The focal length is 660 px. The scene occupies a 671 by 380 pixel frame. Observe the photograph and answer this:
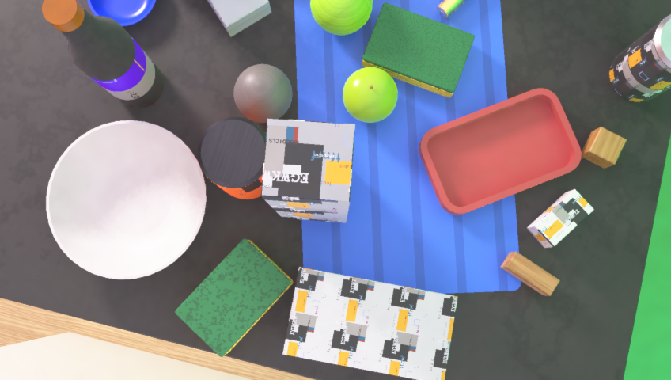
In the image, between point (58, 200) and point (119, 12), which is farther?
point (119, 12)

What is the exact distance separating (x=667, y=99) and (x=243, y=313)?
557 millimetres

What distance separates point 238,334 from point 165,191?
7.42 inches

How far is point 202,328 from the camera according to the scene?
0.721 m

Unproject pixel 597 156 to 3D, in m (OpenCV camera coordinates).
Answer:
(0.297, -0.038, 0.756)

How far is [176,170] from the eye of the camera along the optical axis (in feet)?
2.527

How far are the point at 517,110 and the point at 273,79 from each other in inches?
11.47

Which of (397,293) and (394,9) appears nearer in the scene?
(397,293)

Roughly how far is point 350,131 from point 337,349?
25.1cm

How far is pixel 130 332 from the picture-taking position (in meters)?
1.407

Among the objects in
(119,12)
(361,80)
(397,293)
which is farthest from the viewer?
(119,12)

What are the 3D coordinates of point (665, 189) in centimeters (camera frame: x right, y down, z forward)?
(53.6, -0.1, 108.2)

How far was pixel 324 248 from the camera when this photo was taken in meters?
0.771

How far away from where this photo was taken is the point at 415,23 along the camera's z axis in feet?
2.546

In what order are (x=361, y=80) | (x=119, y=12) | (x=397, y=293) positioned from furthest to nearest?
(x=119, y=12) → (x=361, y=80) → (x=397, y=293)

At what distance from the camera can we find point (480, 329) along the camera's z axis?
0.760 m

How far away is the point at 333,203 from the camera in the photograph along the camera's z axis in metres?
0.564

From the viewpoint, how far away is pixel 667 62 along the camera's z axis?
26.56 inches

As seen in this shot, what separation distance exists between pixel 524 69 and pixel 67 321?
1.089 metres

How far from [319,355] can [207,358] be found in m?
0.779

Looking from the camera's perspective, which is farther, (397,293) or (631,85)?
(631,85)

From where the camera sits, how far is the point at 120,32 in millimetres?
651

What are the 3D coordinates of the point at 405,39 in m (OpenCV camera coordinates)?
(0.081, -0.174, 0.773)
